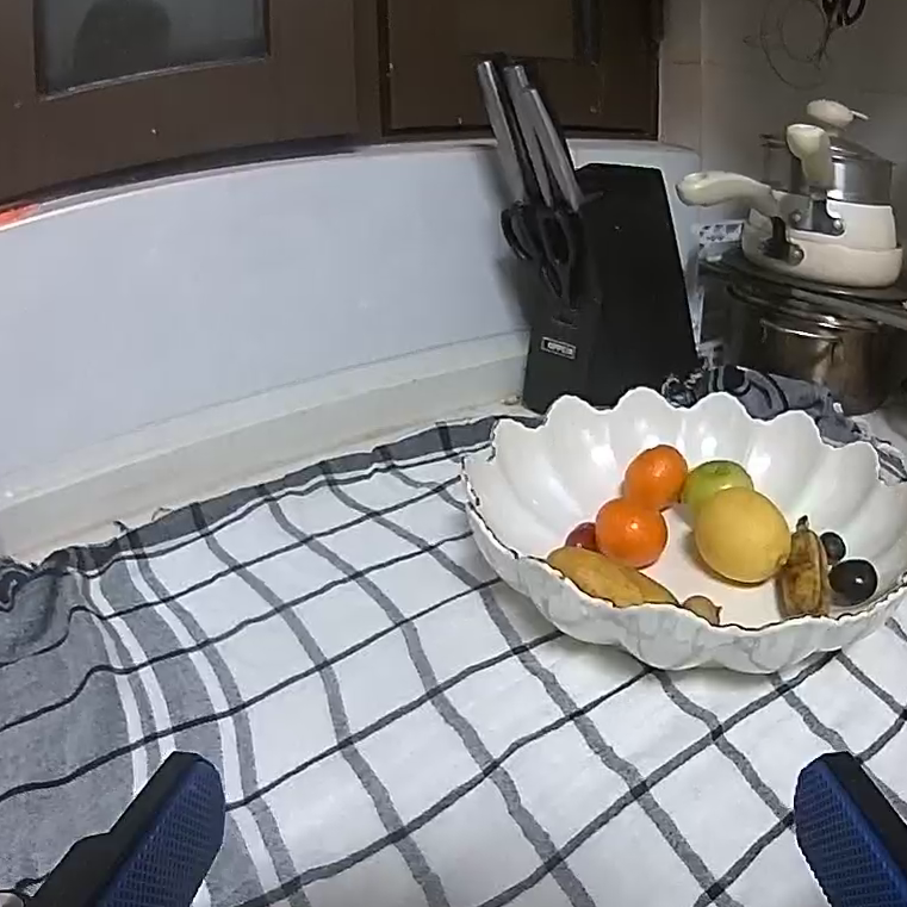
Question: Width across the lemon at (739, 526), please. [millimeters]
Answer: Probably around 59 millimetres.

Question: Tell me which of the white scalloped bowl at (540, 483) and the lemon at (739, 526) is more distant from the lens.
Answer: The white scalloped bowl, by depth.

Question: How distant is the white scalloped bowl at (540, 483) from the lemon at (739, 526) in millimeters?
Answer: It's about 146 millimetres.

